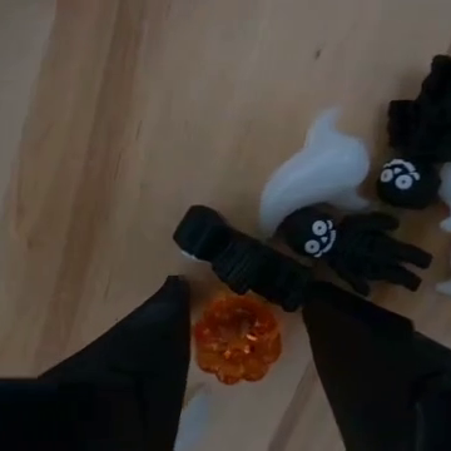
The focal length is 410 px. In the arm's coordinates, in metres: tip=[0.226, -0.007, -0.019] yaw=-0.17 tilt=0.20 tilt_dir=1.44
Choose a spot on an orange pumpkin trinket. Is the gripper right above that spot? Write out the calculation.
Orange pumpkin trinket: pixel (237, 338)
Going straight down, the gripper lands at: (258, 300)
Gap right in the picture ≈ -0.006 m
Gap up in the picture ≈ -0.005 m
Picture right, in the arm's axes = (cos(yaw), sin(yaw)) = (cos(-0.17), sin(-0.17)) = (0.986, -0.169)
Picture up, in the arm's axes = (-sin(yaw), cos(yaw)) = (0.169, 0.986)
Move = gap right · picture right + gap up · picture up = -0.006 · (0.986, -0.169) + (-0.005) · (0.169, 0.986) = (-0.007, -0.004) m
Target = tip + move = (0.226, -0.007) + (-0.007, -0.004) = (0.219, -0.011) m
Length of the move = √((-0.007)² + (-0.004)²) = 0.008 m
Lined up (within 0.02 m)? 0.008 < 0.02, so yes
